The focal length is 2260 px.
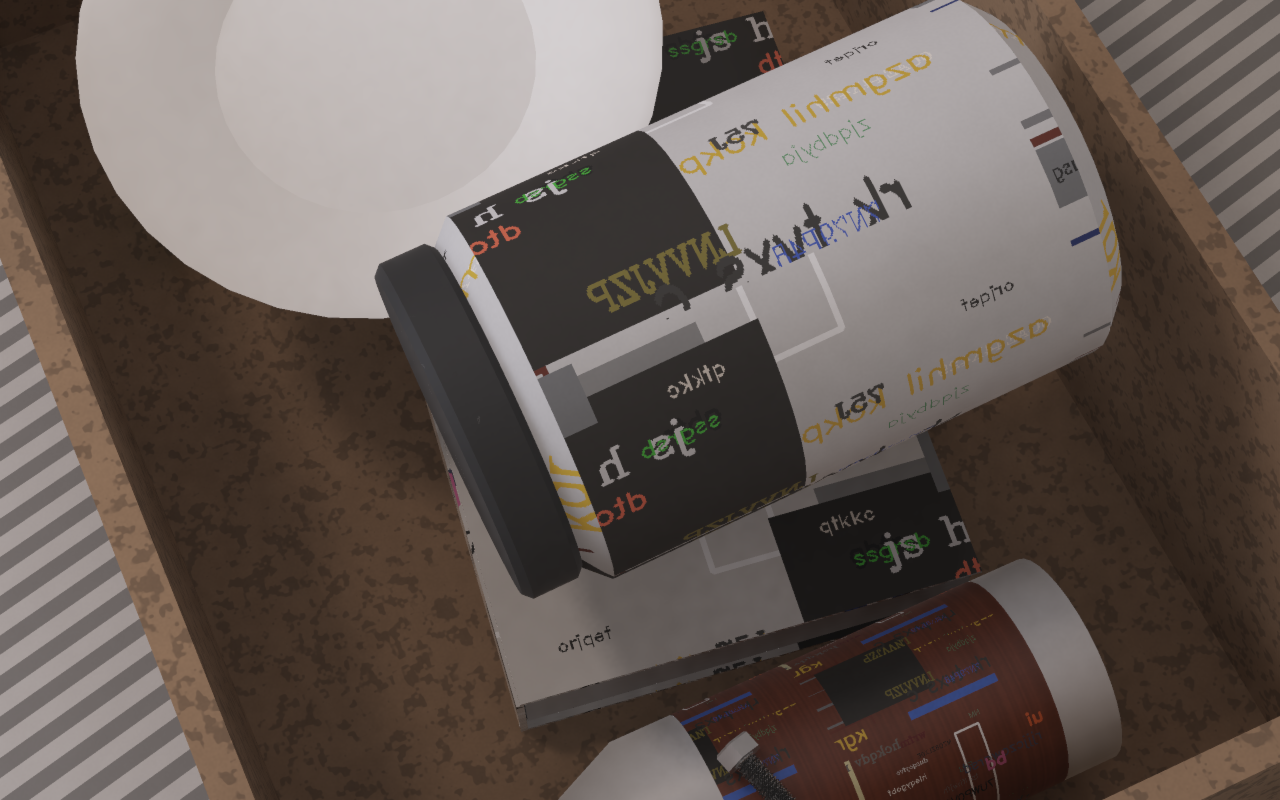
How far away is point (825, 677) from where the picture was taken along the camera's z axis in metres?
0.55

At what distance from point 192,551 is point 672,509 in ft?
0.61

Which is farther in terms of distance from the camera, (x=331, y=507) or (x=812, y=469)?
(x=331, y=507)

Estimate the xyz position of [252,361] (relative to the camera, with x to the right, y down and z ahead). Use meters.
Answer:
(-0.110, -0.011, 0.640)

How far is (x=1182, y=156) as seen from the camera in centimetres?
67.0

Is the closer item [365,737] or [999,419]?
[365,737]

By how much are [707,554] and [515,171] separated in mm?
111

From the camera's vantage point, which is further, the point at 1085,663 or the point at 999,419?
the point at 999,419

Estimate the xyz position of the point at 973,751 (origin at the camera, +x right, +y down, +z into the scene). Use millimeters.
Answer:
(80, 84, 539)

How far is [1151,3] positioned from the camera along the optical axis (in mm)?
694

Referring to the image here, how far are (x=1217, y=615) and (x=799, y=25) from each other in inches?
8.67

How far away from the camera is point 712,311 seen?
46.8 cm

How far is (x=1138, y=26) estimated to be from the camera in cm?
69.0

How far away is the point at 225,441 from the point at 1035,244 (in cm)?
25.4

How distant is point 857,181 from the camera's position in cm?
47.4

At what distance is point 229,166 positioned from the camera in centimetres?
57.6

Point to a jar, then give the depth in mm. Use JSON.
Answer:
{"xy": [758, 292], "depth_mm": 470}

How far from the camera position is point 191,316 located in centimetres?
64.6
